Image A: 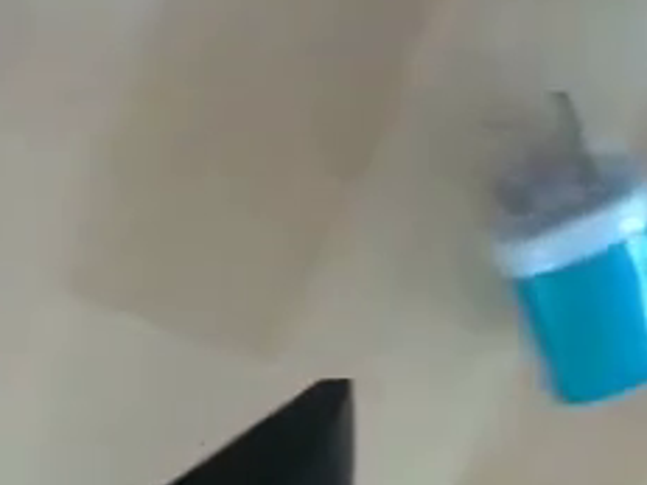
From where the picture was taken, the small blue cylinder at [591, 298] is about 6 inches away.
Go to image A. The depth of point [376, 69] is 7 inches.
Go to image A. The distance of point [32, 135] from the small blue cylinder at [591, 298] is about 4 inches.
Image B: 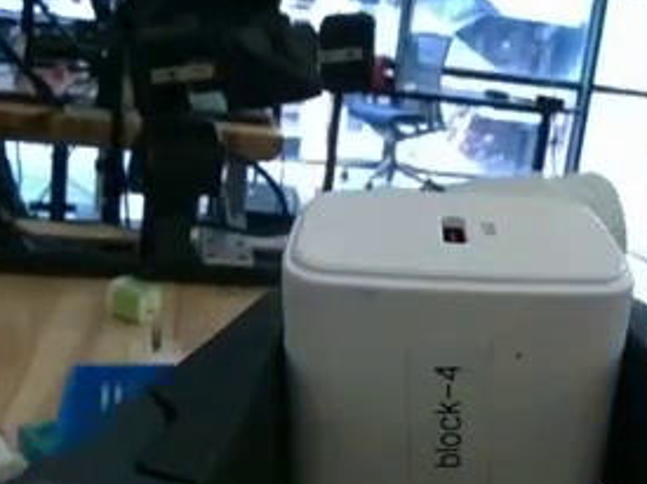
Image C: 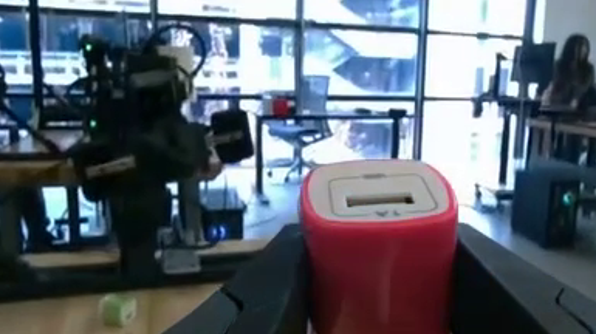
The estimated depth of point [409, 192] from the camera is 4 inches.
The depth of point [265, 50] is 169 inches.
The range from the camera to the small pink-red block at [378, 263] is 4 inches.
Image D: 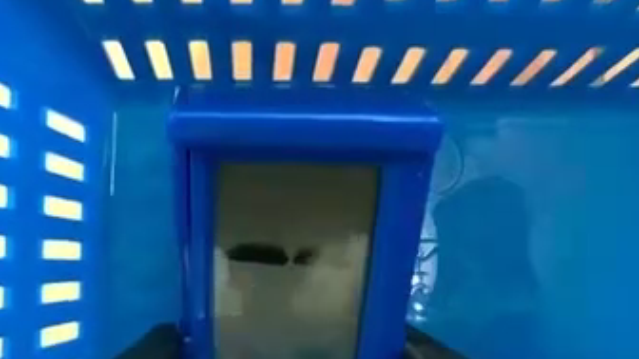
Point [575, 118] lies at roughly 5 inches from the camera.
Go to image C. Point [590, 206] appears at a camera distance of 127 inches.
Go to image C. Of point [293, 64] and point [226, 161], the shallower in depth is point [226, 161].
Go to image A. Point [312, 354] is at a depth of 8 inches.
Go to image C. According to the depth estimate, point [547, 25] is 169 inches from the camera.
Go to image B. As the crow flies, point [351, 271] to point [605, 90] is 177 inches.
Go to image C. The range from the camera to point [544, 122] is 136 inches.
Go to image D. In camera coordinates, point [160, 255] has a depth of 5 inches.
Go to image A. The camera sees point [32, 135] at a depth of 7 inches.
